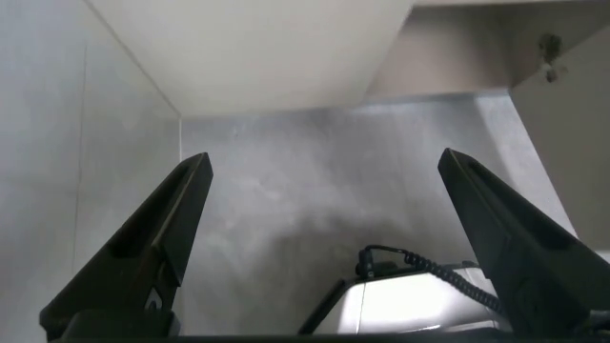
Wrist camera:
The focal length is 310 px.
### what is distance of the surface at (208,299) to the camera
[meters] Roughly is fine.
about 0.70 m

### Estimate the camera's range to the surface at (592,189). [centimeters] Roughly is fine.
about 62 cm

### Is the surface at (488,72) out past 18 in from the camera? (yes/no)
yes

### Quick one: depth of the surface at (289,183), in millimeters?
about 770 mm

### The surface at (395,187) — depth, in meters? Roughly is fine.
about 0.79 m

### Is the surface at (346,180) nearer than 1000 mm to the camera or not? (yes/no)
yes

